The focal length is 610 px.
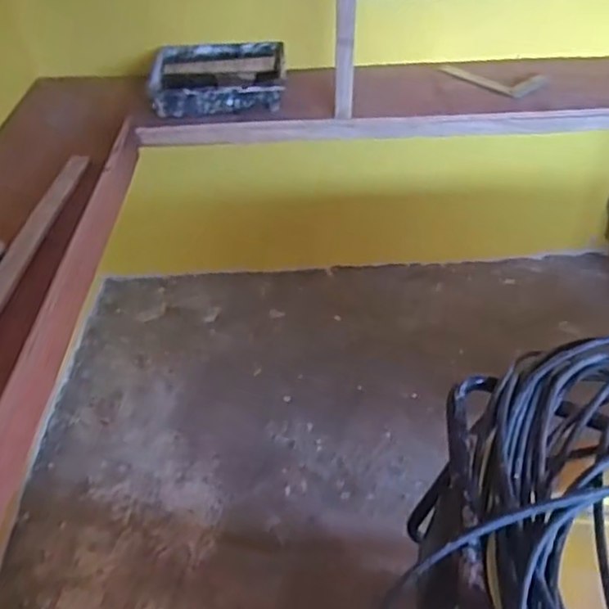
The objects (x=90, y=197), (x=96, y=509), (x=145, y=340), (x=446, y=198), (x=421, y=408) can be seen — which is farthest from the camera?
(x=446, y=198)

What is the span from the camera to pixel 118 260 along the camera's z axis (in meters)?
2.380

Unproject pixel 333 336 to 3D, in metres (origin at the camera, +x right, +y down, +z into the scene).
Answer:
(0.095, 0.103, 2.011)

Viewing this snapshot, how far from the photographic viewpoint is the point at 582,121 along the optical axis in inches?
63.63

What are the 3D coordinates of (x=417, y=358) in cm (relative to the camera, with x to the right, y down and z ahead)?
(35.3, 17.1, 192.4)

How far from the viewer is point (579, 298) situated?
207.2 centimetres

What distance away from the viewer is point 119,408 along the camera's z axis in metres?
1.812

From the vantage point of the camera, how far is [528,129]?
165.0 cm

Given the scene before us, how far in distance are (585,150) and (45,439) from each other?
74.43 inches

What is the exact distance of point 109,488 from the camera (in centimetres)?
158.1

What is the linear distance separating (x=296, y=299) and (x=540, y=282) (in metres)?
0.852

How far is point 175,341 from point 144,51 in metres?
0.875

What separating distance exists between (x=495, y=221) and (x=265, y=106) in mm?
1240

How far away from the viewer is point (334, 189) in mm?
2521

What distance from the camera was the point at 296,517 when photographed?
152.5cm

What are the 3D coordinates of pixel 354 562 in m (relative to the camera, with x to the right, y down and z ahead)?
(0.109, 0.558, 1.325)

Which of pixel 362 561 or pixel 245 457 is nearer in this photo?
pixel 362 561

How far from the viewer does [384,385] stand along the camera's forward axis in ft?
6.061

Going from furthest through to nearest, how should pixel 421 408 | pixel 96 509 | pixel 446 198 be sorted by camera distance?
pixel 446 198 → pixel 421 408 → pixel 96 509

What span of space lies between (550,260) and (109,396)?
1587 millimetres

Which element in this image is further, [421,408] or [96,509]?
[421,408]

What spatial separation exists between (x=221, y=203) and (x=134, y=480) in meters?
1.228

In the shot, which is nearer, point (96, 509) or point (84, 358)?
point (96, 509)
